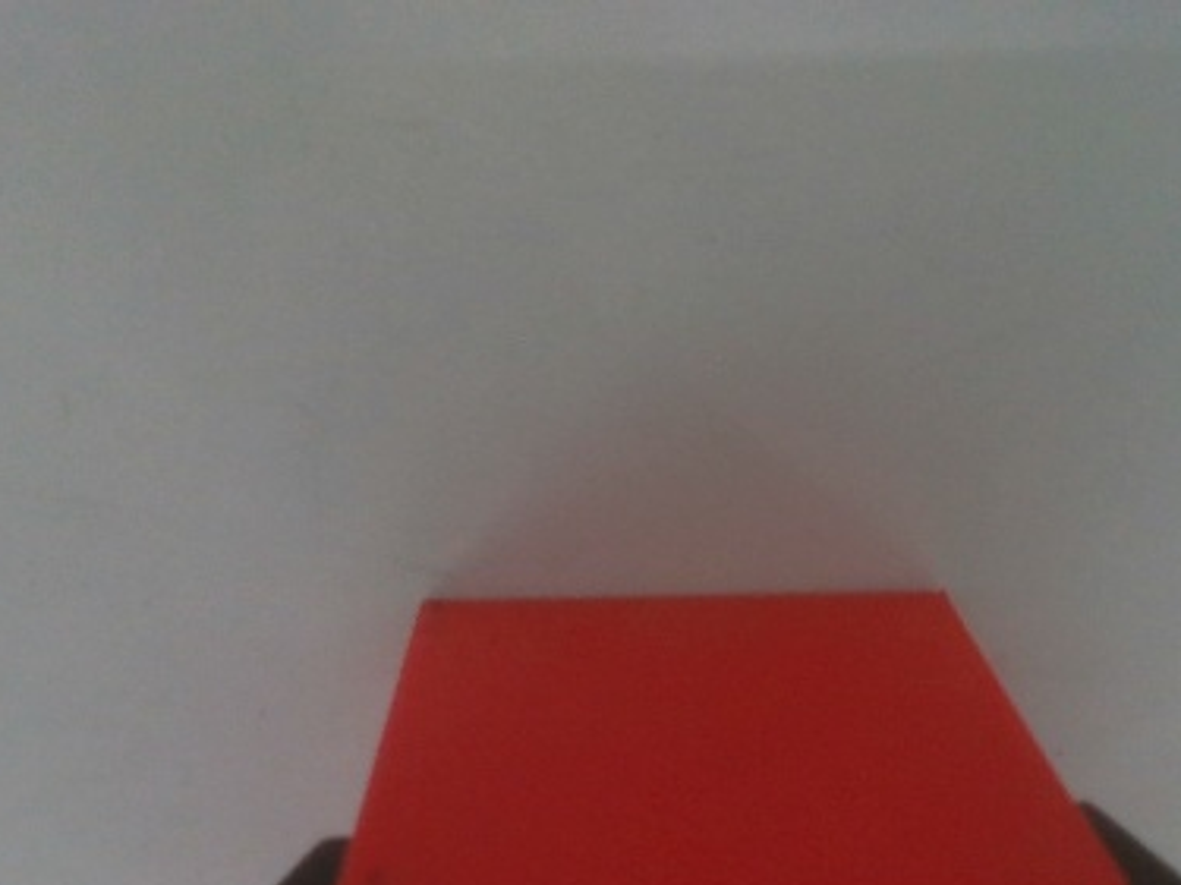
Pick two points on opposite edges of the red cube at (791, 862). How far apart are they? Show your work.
Real size ≈ 5.0 cm
Endpoints: (347, 867), (1109, 860)
Size in pixels = √((1109 − 347)² + (867 − 860)²) = 762 px
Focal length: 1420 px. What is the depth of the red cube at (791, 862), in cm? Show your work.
Depth = focal length × real size / size in pixels = 1420 × 5.0 / 762 = 9.3 cm
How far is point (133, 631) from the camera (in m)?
0.13
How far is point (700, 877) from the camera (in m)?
0.09
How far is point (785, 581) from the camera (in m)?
0.13
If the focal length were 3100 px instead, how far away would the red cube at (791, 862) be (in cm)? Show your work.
Depth = focal length × real size / size in pixels = 3100 × 5.0 / 762 = 20.3 cm
